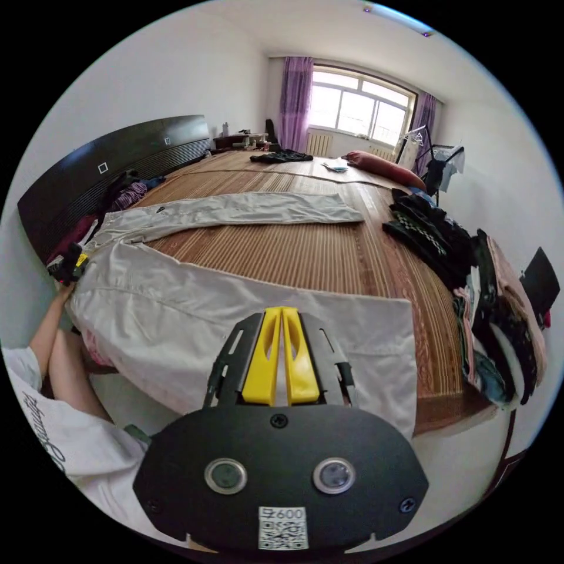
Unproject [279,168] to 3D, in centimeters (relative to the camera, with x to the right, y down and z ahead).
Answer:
(0.7, -84.9, 102.5)

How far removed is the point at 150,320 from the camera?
31.4 cm

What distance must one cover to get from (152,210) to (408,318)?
3.464 ft

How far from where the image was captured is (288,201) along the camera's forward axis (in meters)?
0.66

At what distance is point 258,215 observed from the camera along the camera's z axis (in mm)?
578

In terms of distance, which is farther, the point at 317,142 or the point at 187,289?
the point at 317,142

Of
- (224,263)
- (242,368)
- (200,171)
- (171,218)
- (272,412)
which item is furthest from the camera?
(200,171)

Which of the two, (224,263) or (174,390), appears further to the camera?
(224,263)

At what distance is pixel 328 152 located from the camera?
9.711ft

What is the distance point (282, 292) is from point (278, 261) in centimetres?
10.8

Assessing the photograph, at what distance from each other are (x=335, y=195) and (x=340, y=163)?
92.5cm

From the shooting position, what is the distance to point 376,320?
323 mm

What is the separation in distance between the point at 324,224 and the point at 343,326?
39.3 cm

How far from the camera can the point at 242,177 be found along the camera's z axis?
0.89 meters

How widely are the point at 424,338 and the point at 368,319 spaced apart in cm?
14.6

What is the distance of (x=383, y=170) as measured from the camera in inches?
41.60

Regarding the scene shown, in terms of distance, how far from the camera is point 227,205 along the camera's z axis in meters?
0.63

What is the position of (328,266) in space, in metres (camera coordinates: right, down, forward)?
(0.134, -0.059, 0.436)

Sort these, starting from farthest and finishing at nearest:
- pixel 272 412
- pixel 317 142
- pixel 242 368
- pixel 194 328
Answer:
pixel 317 142, pixel 194 328, pixel 242 368, pixel 272 412

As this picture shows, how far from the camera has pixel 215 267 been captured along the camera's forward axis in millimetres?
424

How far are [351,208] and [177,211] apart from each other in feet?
2.48

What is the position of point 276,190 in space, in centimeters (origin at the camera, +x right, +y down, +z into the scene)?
(-1.0, -48.5, 75.1)
